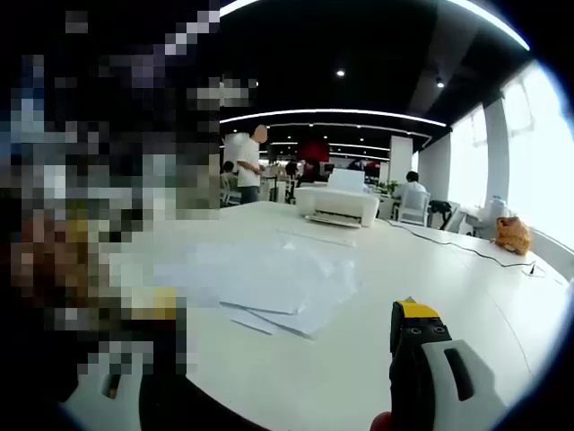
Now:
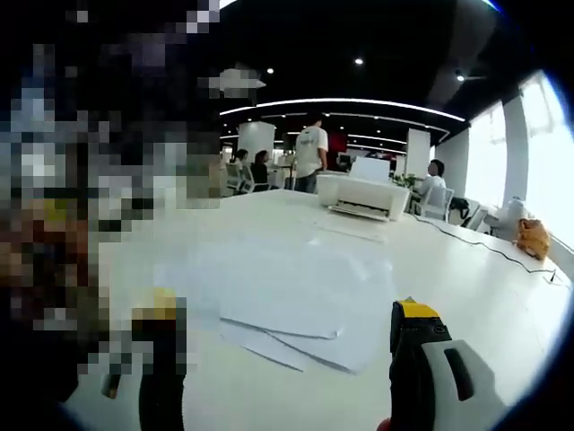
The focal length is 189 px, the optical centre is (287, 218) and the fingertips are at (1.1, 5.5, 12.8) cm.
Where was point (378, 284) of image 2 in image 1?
[340, 278]
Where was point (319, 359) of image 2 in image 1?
[284, 327]
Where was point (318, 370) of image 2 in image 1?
[283, 334]
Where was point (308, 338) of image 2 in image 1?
[276, 314]
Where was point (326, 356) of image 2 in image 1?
[289, 325]
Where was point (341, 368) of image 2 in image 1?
[300, 333]
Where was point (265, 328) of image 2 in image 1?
[244, 306]
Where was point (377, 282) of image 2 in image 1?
[339, 277]
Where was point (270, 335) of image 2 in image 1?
[248, 311]
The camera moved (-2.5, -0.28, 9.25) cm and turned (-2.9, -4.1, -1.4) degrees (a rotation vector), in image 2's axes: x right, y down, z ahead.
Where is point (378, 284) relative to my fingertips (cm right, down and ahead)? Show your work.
In image 1: (340, 278)
Lens distortion: too large to triangulate
Depth by eye ≈ 29.4 cm
Right of the camera ≈ 16.2 cm
Down from the camera ≈ 11.8 cm
From the fingertips = (right, down, depth) - fingertips = (16.2, 11.8, 29.4) - (1.1, 5.5, 12.8) = (15.1, 6.3, 16.6) cm
Between the fingers? no
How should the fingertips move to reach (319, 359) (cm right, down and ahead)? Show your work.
In image 1: (284, 327)
Lens distortion: too large to triangulate
Depth by eye ≈ 15.6 cm
Right of the camera ≈ 3.4 cm
Down from the camera ≈ 14.9 cm
From the fingertips = (right, down, depth) - fingertips = (3.4, 14.9, 15.6) - (1.1, 5.5, 12.8) = (2.3, 9.4, 2.8) cm
Between the fingers? no
